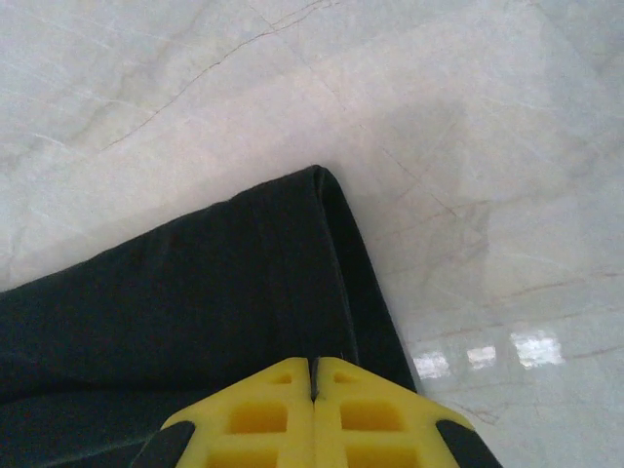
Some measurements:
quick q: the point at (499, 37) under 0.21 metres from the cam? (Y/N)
Y
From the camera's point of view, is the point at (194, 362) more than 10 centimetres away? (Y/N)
Y
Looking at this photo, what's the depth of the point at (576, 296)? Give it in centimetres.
Measured from the camera, the point at (576, 296) is 12.1 centimetres away.
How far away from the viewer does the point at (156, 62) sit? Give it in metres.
The depth of the point at (156, 62) is 0.139 metres.
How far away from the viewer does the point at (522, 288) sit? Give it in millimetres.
From the viewpoint of this photo, the point at (522, 288) is 125 millimetres away.
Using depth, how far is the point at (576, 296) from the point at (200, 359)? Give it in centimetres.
The 3D distance between the point at (576, 296) and the point at (200, 359) comes to 12.9 centimetres.
